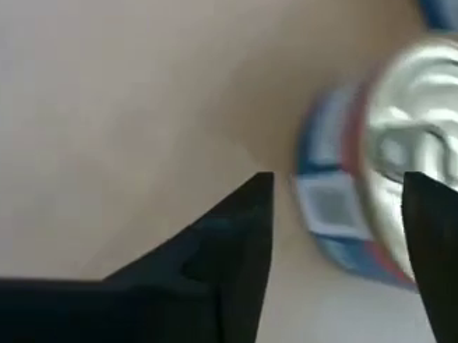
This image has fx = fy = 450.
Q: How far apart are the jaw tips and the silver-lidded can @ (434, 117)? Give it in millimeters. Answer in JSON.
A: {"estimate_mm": 47}
